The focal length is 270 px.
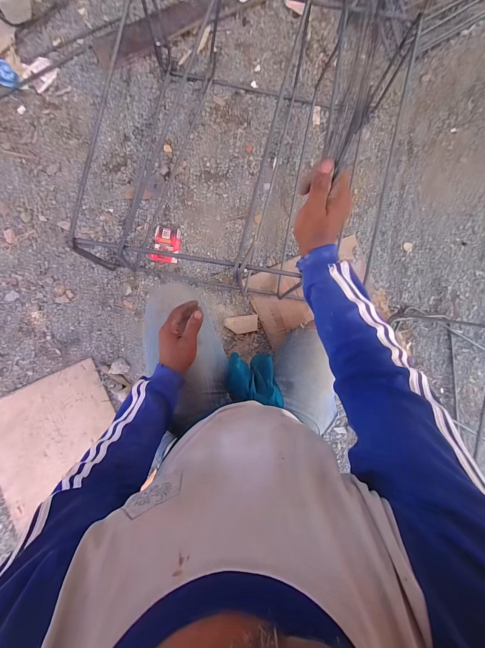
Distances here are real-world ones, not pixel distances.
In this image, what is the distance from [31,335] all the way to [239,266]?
0.734 m

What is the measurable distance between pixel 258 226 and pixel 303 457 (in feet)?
2.460

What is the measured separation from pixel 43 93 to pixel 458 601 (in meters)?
1.393

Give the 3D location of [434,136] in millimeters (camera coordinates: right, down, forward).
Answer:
(639, -624, 899)

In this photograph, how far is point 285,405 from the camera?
589mm

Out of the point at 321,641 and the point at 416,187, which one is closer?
the point at 321,641

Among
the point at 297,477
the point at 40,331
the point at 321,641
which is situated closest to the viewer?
the point at 321,641

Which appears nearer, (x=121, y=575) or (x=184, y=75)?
(x=121, y=575)

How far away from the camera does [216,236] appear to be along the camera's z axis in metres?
0.884

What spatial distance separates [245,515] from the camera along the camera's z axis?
0.220m

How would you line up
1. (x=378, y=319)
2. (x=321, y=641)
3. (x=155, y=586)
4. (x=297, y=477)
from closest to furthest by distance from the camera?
(x=321, y=641) < (x=155, y=586) < (x=297, y=477) < (x=378, y=319)

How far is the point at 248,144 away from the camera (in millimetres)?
888

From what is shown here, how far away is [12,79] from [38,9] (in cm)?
24.2

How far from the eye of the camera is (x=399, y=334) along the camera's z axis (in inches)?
34.74

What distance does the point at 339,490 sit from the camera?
0.750 ft

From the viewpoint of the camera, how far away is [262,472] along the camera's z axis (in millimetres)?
271

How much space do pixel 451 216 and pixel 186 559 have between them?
1.143 metres

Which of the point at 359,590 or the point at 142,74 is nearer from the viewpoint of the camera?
the point at 359,590

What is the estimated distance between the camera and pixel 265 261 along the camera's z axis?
34.57 inches

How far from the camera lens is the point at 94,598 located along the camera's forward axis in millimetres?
176

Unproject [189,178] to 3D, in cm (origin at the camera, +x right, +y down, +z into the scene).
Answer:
(-17.3, -47.4, 88.0)

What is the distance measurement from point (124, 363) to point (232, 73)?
1.014m

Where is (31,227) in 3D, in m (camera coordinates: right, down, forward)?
(-0.671, -0.308, 0.859)
